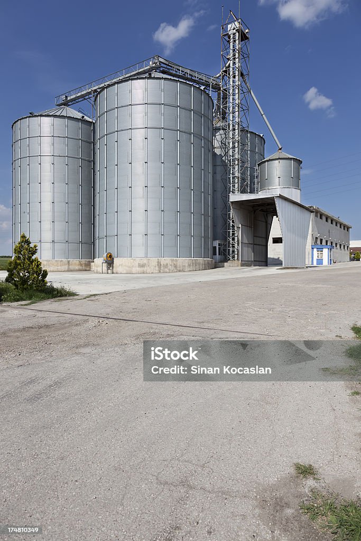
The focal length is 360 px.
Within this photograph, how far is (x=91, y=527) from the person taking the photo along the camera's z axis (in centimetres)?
237

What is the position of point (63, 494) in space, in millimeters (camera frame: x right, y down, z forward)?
(-877, 1678, 2676)

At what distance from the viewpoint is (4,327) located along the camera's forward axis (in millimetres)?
9117

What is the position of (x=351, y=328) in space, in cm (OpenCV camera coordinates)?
(385, 131, 808)

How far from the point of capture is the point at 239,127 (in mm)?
48906

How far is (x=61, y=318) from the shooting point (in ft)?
33.3

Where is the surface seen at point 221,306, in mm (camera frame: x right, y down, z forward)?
(1365, 1181, 11844)

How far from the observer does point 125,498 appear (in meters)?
2.62

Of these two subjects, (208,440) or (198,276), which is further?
(198,276)

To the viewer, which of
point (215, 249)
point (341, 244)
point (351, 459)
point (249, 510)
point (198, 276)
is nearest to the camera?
point (249, 510)

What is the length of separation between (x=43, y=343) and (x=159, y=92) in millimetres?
37127

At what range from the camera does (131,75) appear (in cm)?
4844

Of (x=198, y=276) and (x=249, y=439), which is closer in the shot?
(x=249, y=439)

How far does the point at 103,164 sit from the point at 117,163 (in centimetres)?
228

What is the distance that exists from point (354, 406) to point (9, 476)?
3.54 meters

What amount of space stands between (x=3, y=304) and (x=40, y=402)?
10.3 metres

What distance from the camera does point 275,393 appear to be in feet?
14.8

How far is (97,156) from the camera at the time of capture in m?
42.0

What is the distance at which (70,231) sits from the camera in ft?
151

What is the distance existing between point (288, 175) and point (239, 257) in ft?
53.7

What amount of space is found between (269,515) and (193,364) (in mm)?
3335

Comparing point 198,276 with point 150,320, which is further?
point 198,276

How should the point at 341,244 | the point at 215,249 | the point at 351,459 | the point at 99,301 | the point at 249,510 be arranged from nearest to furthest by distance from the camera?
the point at 249,510 → the point at 351,459 → the point at 99,301 → the point at 215,249 → the point at 341,244
